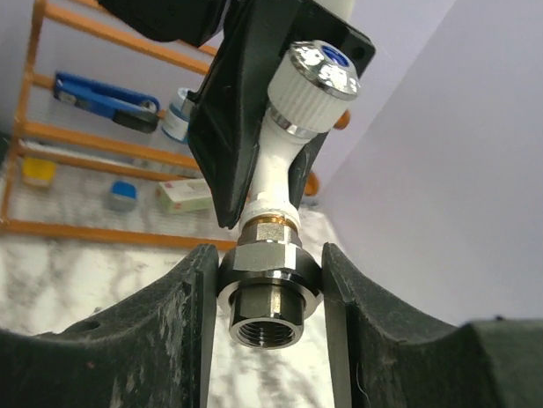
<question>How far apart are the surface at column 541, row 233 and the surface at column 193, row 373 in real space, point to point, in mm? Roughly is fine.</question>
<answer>651</answer>
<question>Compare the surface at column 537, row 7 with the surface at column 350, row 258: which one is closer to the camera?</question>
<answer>surface at column 537, row 7</answer>
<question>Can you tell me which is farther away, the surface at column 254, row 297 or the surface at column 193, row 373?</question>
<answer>surface at column 254, row 297</answer>
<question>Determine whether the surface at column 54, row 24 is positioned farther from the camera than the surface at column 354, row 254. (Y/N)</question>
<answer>N</answer>
